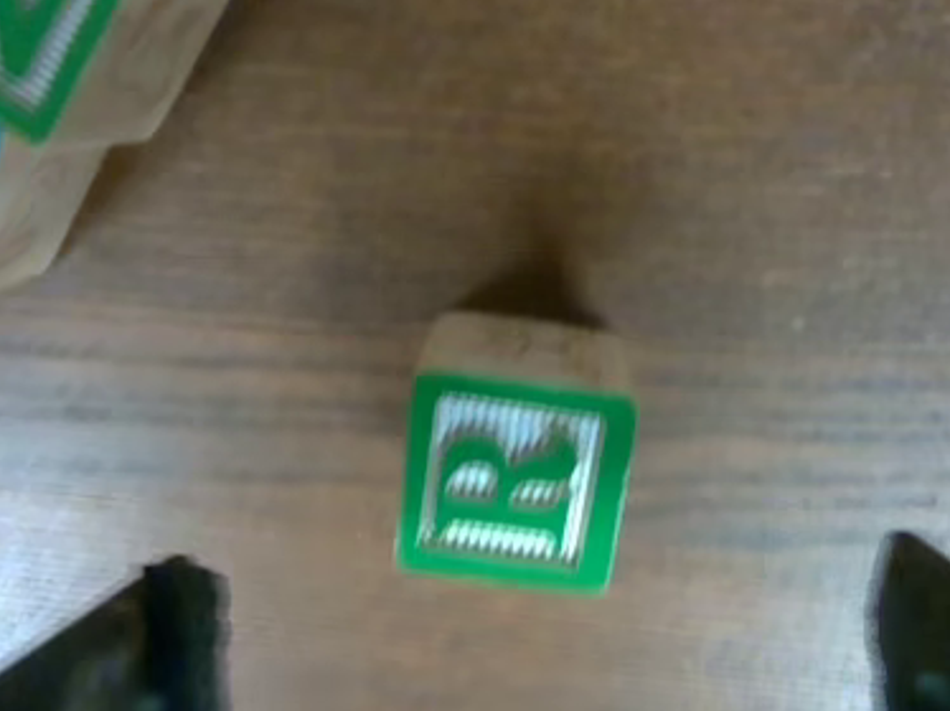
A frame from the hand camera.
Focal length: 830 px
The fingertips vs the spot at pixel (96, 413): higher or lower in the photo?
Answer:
lower
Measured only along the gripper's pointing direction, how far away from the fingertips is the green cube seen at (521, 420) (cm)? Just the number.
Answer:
2.1
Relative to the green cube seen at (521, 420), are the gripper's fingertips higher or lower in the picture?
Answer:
lower
